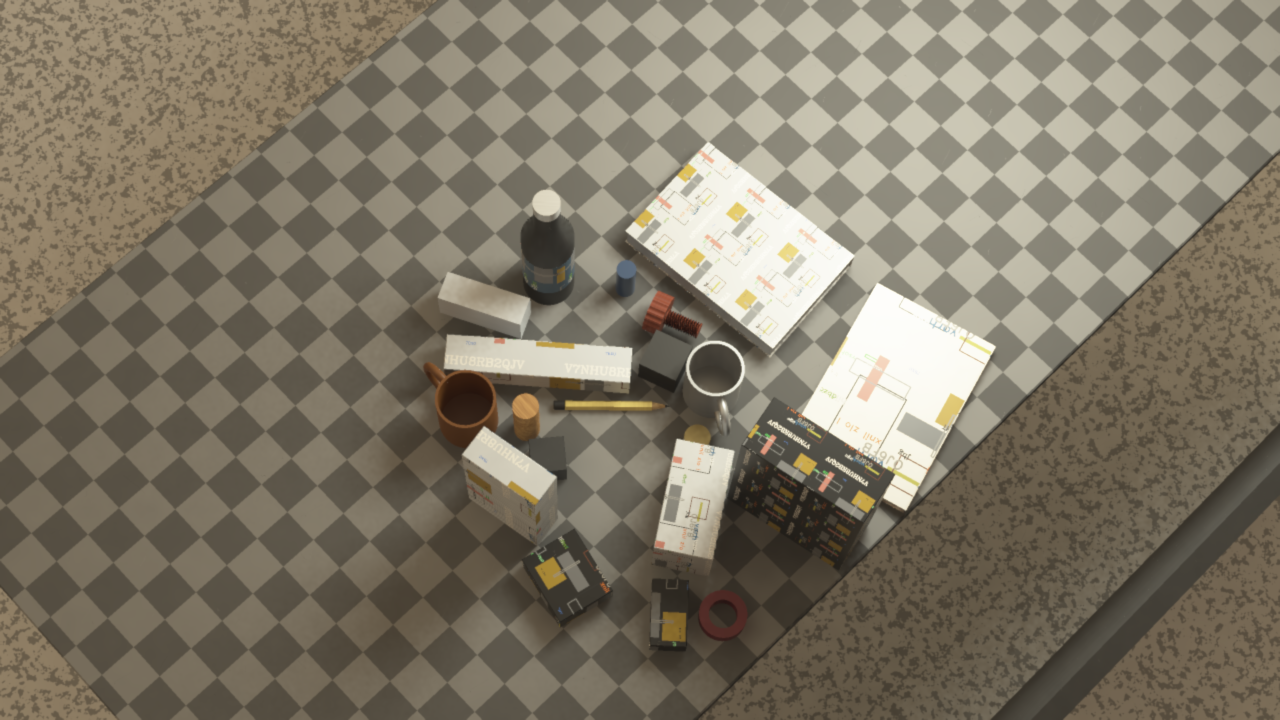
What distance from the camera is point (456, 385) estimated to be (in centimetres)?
232.9

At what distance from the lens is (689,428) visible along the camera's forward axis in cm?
233.0

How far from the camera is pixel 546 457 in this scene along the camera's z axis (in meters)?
2.31

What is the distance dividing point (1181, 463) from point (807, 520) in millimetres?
1071

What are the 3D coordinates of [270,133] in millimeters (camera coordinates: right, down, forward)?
(-576, -353, 3219)

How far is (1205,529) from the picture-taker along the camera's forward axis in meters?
2.10

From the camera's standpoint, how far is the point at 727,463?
2.27 metres

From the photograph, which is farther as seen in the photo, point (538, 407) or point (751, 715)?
point (751, 715)

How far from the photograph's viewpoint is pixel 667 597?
7.448ft

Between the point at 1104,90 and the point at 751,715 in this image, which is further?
the point at 751,715

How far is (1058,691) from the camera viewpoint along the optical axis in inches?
72.98

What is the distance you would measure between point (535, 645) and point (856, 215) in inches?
25.14

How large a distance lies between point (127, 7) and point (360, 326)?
1144 mm

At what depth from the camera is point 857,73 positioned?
2.52 m

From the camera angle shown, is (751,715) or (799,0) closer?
(799,0)

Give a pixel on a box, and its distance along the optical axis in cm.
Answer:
[669, 615], 226.4 cm

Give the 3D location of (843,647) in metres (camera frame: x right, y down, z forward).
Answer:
(0.294, 0.415, 2.982)

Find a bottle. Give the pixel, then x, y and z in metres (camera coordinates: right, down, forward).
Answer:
(547, 251), at (-0.101, -0.119, 2.264)

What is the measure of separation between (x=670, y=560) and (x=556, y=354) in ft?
0.89
